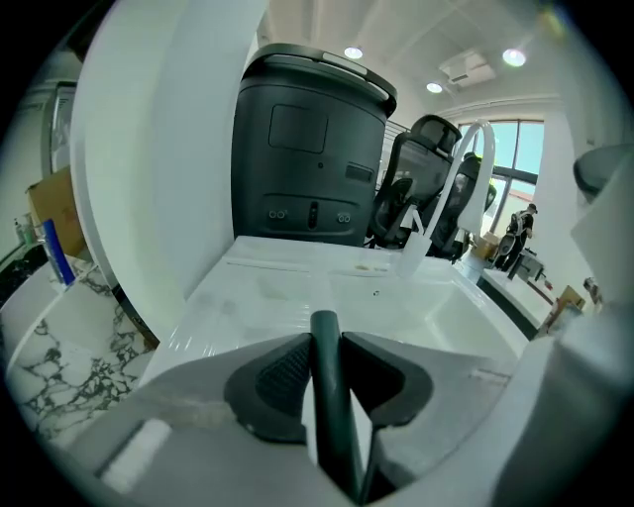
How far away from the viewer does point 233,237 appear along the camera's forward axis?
0.371m

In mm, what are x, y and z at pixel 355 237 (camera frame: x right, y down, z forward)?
(137, -84, 586)

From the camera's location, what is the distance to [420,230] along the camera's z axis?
31.0 cm

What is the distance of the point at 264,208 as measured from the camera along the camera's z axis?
1.400 feet

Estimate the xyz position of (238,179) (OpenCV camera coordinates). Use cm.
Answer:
(-24.2, -23.0, 37.6)

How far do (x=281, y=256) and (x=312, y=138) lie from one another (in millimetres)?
343

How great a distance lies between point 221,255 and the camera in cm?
31.0

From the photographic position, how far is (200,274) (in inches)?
9.11

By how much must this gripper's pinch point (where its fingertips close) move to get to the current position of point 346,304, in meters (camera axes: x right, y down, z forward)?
(0.052, 0.056, 0.232)

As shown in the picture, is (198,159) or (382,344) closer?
(382,344)

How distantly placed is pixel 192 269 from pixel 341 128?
0.517m

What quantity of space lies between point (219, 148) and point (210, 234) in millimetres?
178

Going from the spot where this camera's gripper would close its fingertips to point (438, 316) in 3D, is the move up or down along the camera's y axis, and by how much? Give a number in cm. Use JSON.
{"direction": "down", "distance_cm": 13.2}

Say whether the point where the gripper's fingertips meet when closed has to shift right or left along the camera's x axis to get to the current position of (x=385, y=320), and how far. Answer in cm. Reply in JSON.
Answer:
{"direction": "right", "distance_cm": 16.6}

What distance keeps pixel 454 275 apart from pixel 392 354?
529 mm

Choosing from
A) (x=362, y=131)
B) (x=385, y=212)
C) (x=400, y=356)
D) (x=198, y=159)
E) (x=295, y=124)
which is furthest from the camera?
(x=385, y=212)

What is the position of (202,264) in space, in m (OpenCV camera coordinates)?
(-0.223, 0.013, 0.239)

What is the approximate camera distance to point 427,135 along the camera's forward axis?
55.3cm

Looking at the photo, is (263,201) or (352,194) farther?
(352,194)

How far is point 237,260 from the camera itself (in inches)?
11.53

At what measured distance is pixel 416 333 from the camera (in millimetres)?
373

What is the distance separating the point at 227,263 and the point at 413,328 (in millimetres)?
519

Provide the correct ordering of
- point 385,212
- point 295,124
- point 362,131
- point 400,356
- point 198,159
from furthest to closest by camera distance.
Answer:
1. point 385,212
2. point 362,131
3. point 295,124
4. point 198,159
5. point 400,356

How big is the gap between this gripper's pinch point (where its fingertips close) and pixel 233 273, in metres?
0.230

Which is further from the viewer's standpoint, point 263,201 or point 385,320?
point 263,201

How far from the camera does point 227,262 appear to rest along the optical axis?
279 millimetres

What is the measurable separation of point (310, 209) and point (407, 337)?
486 millimetres
